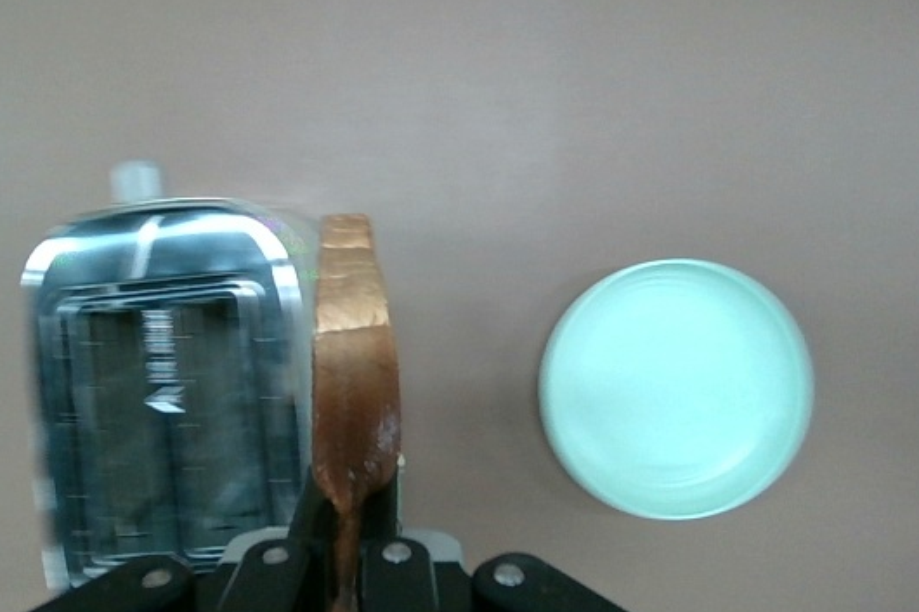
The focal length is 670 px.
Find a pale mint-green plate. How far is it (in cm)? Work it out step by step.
Pixel: (675, 385)
Opposite edges: (538, 390), (814, 390)
Apparent span = 814 - 538 = 276 px
True span ≈ 20.7 cm
Distance from the camera = focal length × true span / apparent span = 670 × 20.7 / 276 = 50.2 cm
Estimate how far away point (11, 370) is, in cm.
55.2
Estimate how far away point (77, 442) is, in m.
0.362
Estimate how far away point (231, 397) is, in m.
0.404
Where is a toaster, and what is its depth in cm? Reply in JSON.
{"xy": [163, 397], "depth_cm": 36.4}
